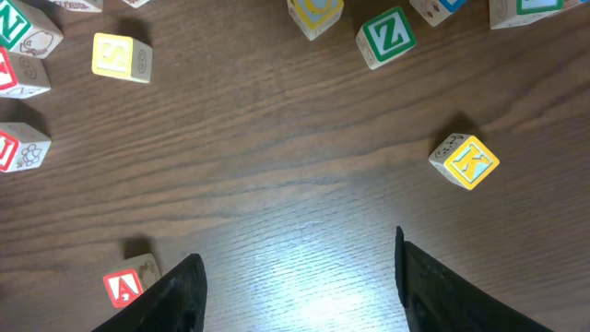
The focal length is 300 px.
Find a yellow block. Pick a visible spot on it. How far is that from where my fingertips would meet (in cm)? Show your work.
Where the fingertips would meet: pixel (291, 274), depth ≈ 9.5 cm
Yellow block: pixel (113, 46), depth ≈ 21.8 cm
Forward = object depth − fingertip depth = 21.8 − 9.5 = 12.3 cm
Right of the fingertips ≈ -13.1 cm
Down from the fingertips ≈ -12.2 cm
Total distance = √(forward² + right² + down²) = √(12.3² + (-13.1)² + (-12.2)²) = 21.7 cm
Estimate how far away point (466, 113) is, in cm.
24.3
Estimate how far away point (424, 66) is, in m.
0.239
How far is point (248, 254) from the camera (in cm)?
26.8
